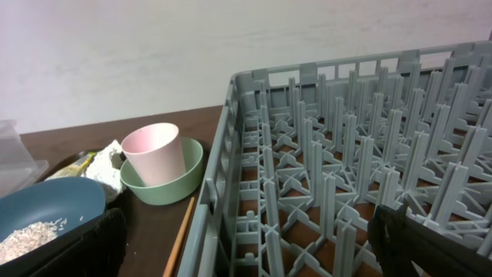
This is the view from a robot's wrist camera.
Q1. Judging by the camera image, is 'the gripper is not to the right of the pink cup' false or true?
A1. false

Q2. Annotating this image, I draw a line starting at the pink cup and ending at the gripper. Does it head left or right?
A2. right

